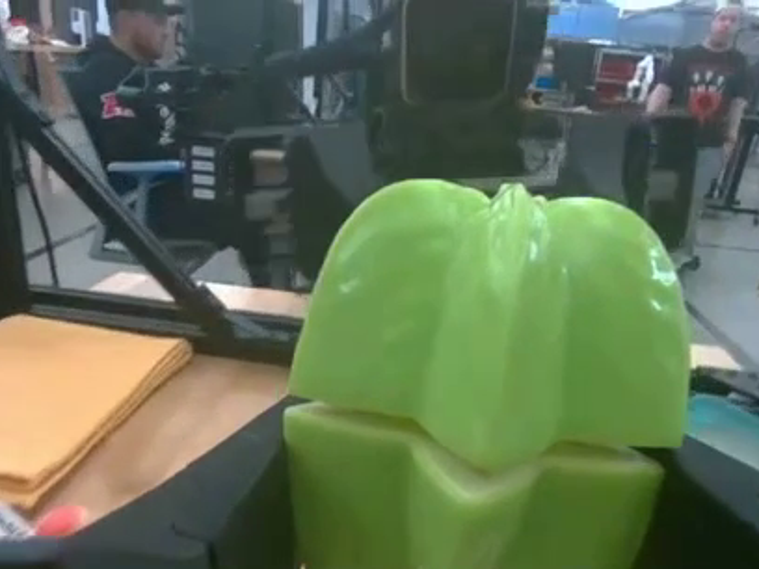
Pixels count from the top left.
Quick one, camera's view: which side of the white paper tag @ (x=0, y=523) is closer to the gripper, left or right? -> right
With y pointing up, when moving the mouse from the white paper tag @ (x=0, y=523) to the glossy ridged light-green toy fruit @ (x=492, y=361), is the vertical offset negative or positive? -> positive
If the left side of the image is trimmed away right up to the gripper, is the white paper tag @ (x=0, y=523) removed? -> yes
